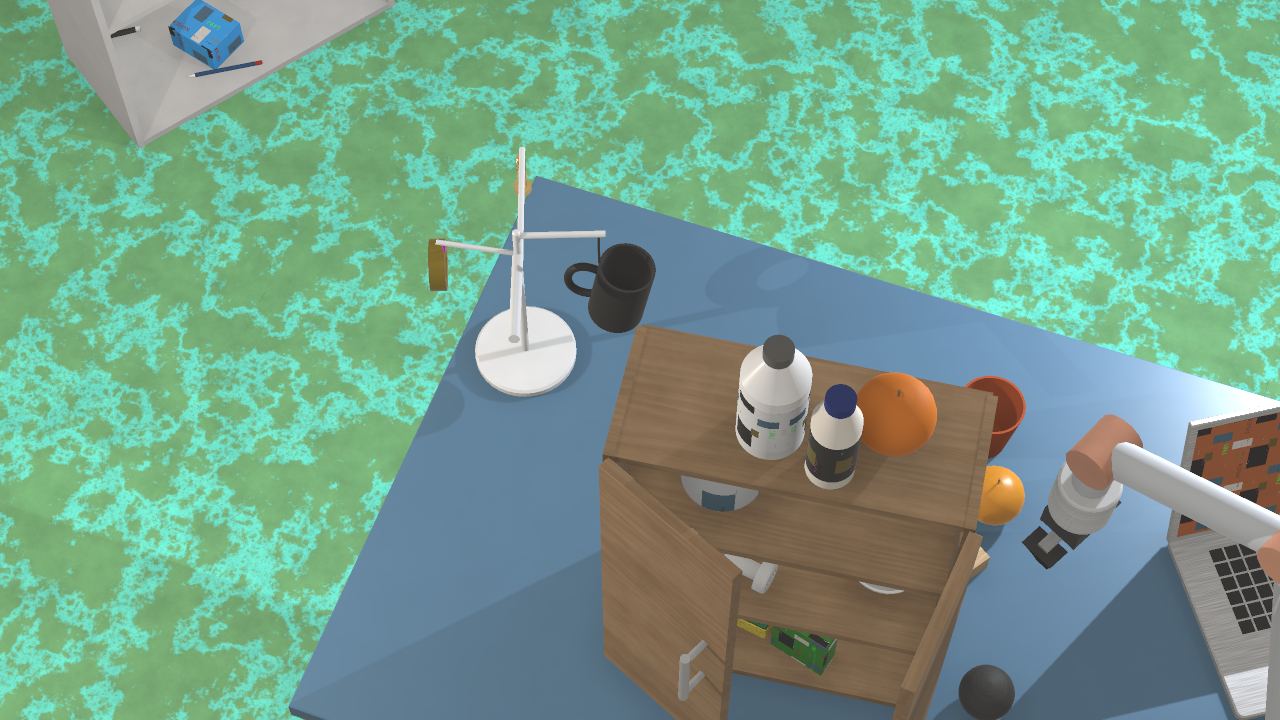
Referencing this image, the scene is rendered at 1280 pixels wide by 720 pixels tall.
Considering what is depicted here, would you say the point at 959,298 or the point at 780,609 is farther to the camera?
the point at 959,298

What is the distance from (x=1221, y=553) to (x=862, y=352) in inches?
19.83

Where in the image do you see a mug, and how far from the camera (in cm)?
[617, 286], 274.3 cm

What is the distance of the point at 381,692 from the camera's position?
2603mm

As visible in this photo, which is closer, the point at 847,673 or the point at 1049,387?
the point at 847,673

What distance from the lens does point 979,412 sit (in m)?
2.234

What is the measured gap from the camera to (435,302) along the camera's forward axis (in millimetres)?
3650

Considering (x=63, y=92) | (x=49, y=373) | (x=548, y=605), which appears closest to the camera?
(x=548, y=605)

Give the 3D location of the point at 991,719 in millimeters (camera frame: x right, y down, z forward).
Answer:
(402, 411, 2556)

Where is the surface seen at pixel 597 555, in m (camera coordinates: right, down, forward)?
(-0.051, 0.235, 2.691)

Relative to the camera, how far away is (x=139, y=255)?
3693 millimetres

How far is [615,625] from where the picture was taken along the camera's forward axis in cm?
251.3

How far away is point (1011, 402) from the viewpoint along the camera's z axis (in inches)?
107.44

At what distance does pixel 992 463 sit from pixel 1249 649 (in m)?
0.376

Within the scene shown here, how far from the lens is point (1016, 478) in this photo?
268.1 cm

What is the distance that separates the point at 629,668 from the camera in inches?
101.72

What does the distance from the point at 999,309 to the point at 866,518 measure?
4.472 feet

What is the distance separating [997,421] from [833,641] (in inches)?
15.68
